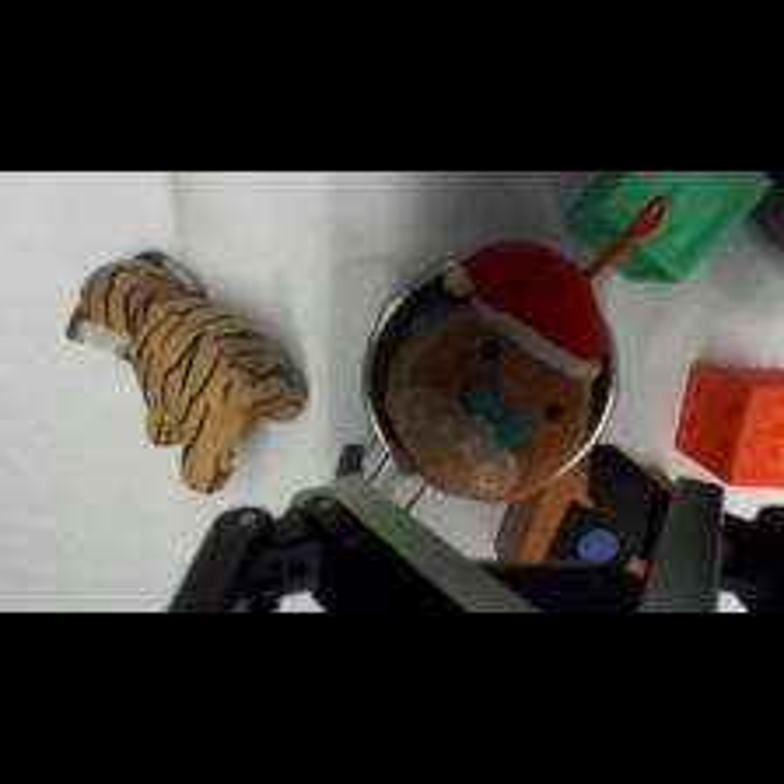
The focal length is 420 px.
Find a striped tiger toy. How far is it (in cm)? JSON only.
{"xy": [201, 372], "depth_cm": 20.7}
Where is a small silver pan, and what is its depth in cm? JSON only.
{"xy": [425, 299], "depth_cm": 21.6}
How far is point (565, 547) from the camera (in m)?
0.255
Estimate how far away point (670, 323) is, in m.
0.255
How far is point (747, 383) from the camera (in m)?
0.223
